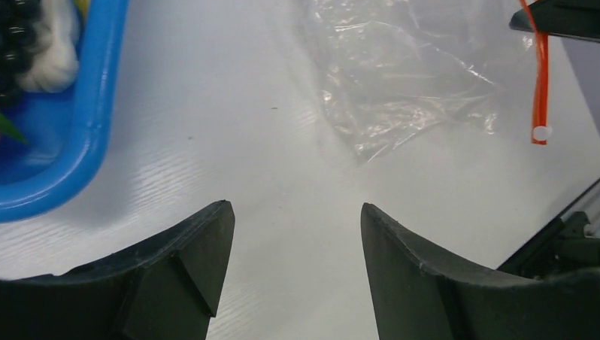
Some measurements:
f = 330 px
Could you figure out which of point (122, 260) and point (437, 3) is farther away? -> Point (437, 3).
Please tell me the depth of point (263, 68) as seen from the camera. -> About 34.1 cm.
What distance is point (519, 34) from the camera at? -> About 53.5 cm.
